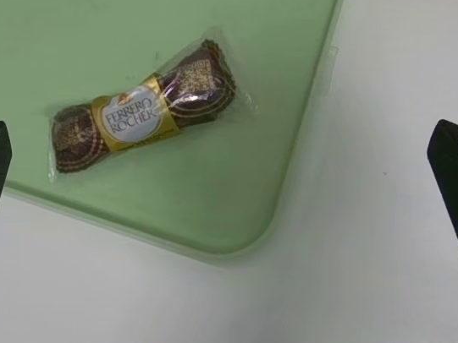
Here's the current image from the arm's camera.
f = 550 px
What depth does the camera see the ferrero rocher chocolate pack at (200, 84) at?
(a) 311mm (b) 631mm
a
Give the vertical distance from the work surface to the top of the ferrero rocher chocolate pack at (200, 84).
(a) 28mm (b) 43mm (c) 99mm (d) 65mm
b
